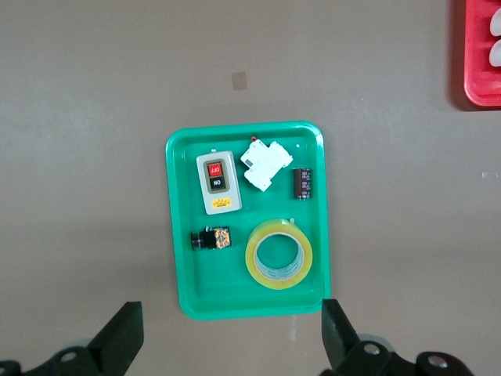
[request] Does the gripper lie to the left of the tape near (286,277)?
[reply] Yes
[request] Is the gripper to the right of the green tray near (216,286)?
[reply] Yes
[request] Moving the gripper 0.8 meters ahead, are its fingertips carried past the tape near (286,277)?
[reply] Yes
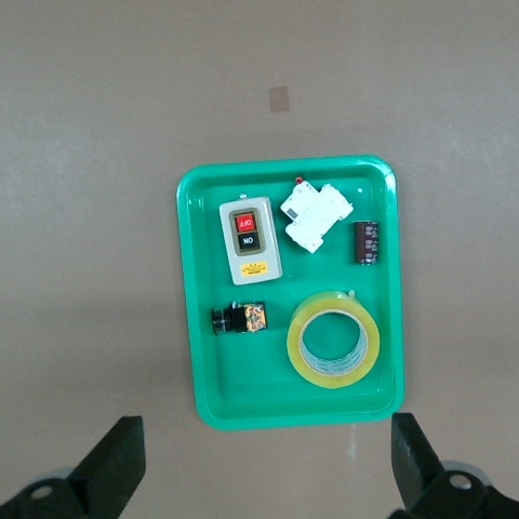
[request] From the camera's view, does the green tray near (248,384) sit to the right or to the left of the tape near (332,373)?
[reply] Left
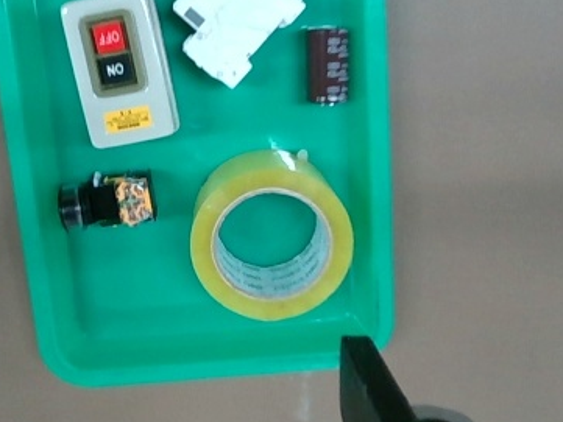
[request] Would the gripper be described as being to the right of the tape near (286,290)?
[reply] No
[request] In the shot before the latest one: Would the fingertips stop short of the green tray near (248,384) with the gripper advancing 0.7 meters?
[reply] No
